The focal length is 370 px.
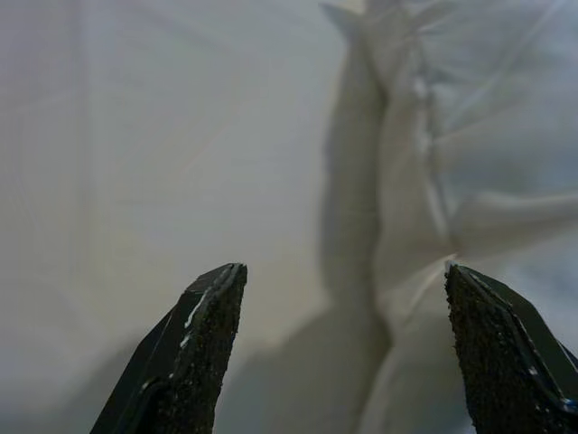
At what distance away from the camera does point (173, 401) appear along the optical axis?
69 mm

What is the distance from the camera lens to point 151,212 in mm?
251

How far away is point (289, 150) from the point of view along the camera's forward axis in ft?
1.007

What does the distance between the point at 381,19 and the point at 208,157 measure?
21.8 cm

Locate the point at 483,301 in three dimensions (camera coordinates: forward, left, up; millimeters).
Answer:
(88, -46, -19)

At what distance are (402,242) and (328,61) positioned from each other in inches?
10.49

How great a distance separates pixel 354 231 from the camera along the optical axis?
0.272m

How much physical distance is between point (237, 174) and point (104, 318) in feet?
0.442

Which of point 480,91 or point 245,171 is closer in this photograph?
point 480,91

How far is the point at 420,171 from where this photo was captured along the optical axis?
19.4cm

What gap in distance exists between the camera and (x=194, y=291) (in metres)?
0.091

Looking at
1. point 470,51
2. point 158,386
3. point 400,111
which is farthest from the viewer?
point 400,111

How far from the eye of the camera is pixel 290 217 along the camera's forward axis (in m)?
0.269

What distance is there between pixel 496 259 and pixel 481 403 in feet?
0.215

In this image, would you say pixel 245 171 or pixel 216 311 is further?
pixel 245 171

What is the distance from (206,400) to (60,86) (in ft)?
1.046

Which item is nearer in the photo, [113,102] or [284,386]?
[284,386]

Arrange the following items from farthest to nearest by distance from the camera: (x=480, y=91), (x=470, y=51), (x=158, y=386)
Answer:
(x=470, y=51) > (x=480, y=91) > (x=158, y=386)

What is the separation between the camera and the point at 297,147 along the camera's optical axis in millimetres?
311

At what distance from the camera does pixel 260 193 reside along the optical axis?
27.7 cm

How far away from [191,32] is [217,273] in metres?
0.358

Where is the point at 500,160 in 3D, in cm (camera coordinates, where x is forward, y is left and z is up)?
(16.0, -9.1, 2.6)

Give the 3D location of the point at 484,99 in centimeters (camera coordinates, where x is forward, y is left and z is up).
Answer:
(18.5, -9.7, 6.1)
